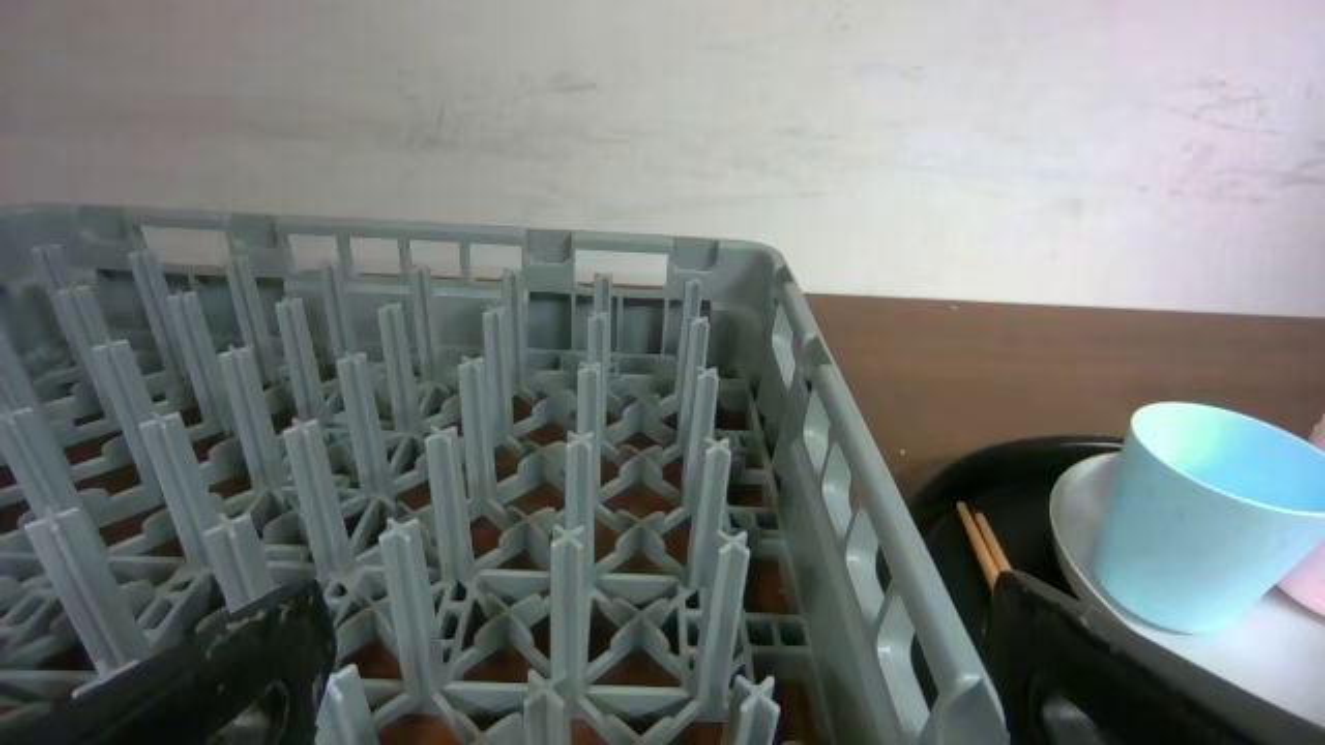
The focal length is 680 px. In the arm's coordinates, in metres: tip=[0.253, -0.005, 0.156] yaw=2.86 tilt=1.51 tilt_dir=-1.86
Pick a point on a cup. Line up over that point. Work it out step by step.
Cup: pixel (1212, 526)
Spot straight below the gripper: below the picture
Error right in the picture ≈ 0.226 m
Error up in the picture ≈ 0.134 m
Picture right, in the arm's axes = (cos(yaw), sin(yaw)) = (cos(2.86), sin(2.86)) = (-0.961, 0.278)
Picture up, in the arm's axes = (-sin(yaw), cos(yaw)) = (-0.278, -0.961)
Move = error right · picture right + error up · picture up = 0.226 · (-0.961, 0.278) + 0.134 · (-0.278, -0.961) = (-0.254, -0.066) m
New position = tip + move = (0.253, -0.005) + (-0.254, -0.066) = (-0.001, -0.071) m
Length of the move = √((-0.254)² + (-0.066)²) = 0.262 m
Lined up before the move (within 0.02 m)? 0.262 ≥ 0.02, so no
